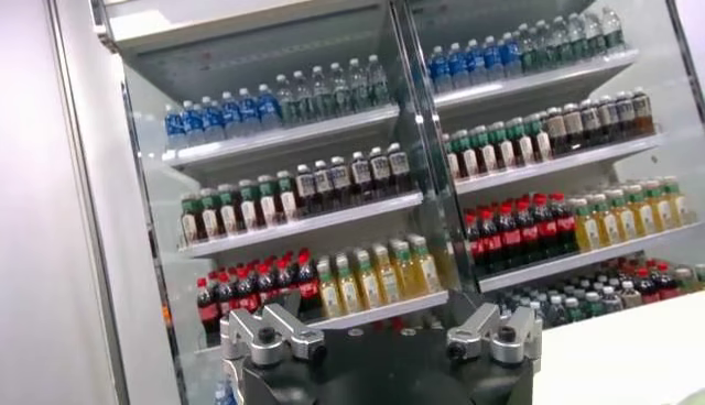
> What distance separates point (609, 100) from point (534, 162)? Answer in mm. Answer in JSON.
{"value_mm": 386}
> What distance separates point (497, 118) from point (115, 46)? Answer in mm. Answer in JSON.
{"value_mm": 1492}
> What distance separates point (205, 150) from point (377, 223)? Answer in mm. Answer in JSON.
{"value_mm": 742}
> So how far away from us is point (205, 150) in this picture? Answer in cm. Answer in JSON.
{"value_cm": 133.9}
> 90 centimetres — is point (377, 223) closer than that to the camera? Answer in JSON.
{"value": false}
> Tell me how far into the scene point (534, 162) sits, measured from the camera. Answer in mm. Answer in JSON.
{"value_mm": 1374}
